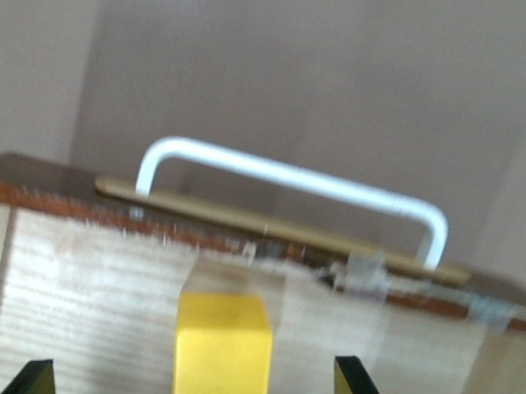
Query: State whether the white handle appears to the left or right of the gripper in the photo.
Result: right
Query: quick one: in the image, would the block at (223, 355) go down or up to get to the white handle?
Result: up
